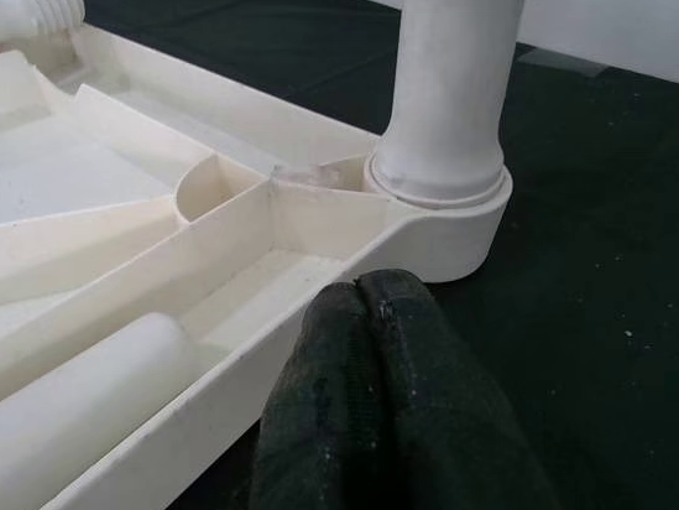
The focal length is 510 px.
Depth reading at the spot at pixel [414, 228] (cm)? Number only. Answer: 17.7
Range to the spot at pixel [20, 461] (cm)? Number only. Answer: 11.8
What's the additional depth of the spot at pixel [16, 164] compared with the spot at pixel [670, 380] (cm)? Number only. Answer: 7.7
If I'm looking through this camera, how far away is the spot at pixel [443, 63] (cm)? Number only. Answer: 15.9
